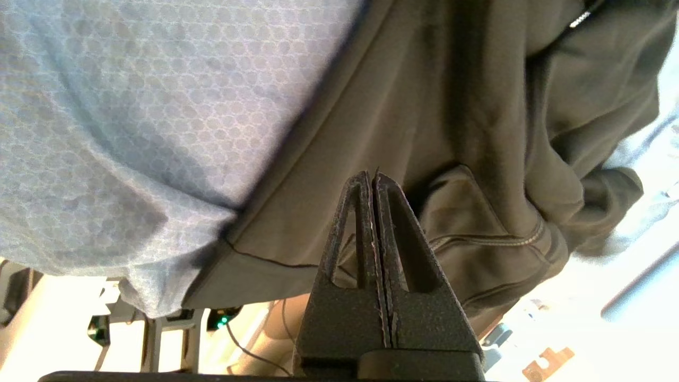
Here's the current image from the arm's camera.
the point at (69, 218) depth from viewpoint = 6.8 inches.
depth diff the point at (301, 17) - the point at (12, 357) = -16.1 inches.
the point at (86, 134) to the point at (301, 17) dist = 4.4 inches.
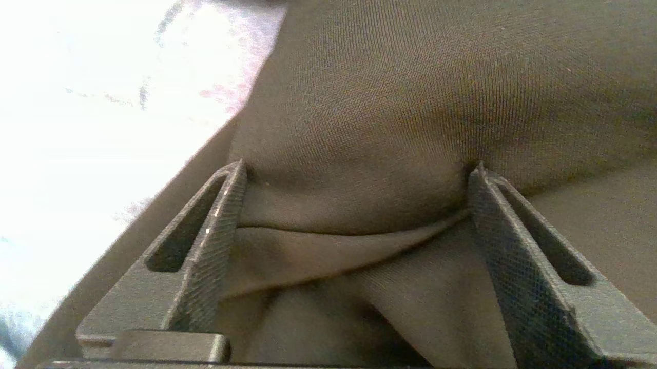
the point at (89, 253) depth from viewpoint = 5.9 inches.
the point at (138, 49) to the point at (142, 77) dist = 0.7 inches.
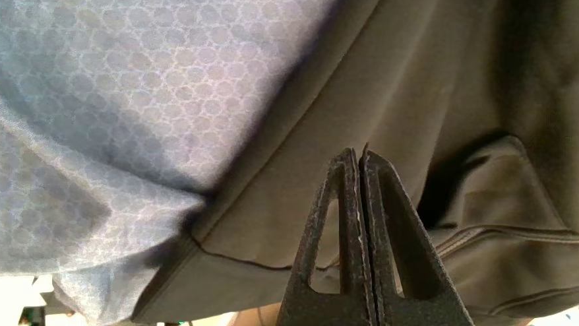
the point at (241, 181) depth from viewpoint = 7.3 inches.
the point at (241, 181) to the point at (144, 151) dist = 1.6 inches.
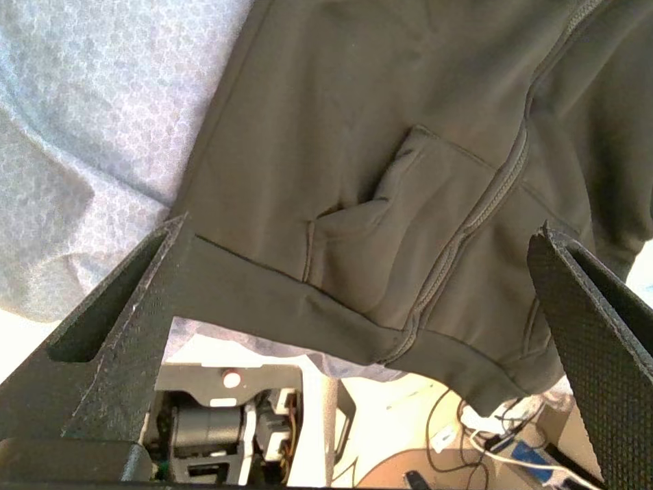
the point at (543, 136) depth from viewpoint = 12.4 inches.
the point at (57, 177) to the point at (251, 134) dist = 3.8 inches.
